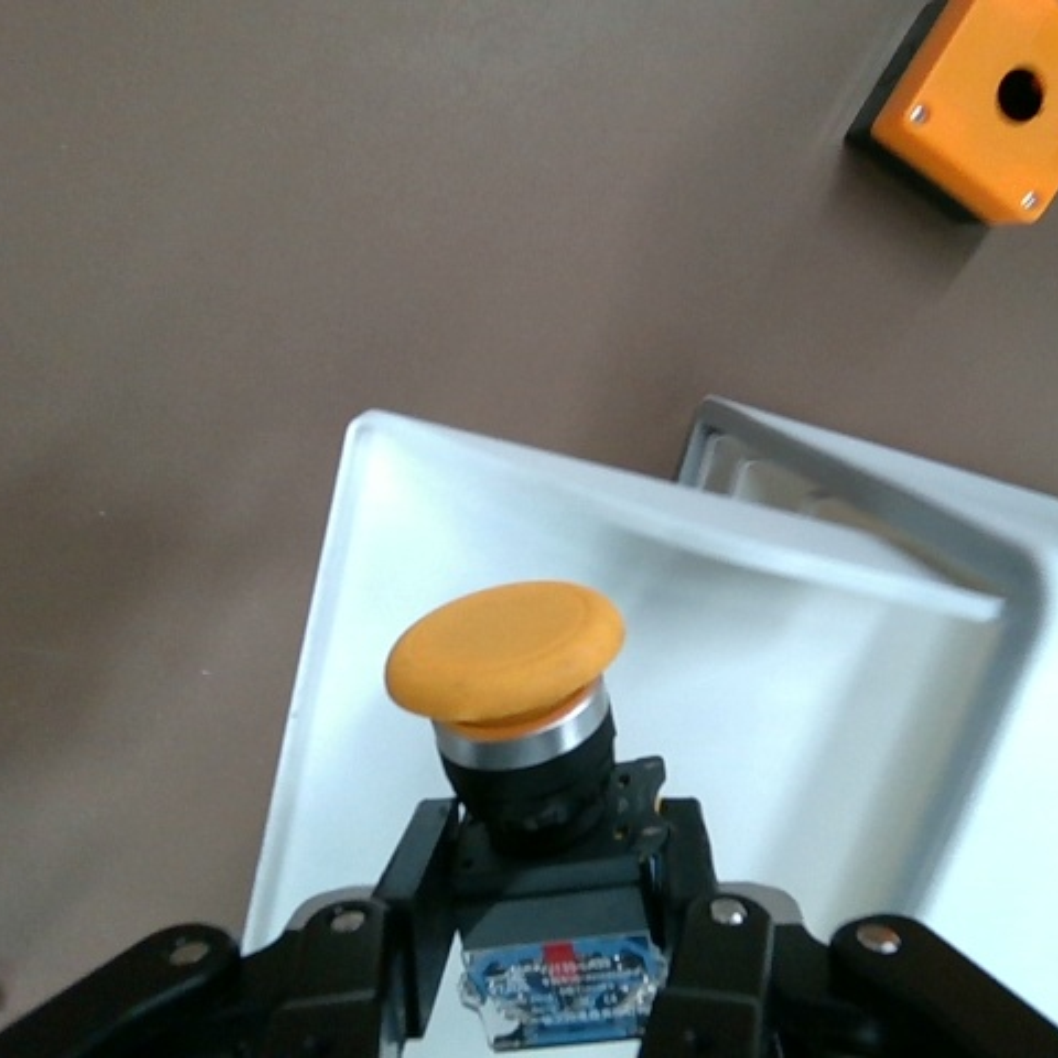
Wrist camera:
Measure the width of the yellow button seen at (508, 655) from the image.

Looks like 0.039 meters.

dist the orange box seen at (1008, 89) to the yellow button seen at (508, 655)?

Around 0.351 meters.

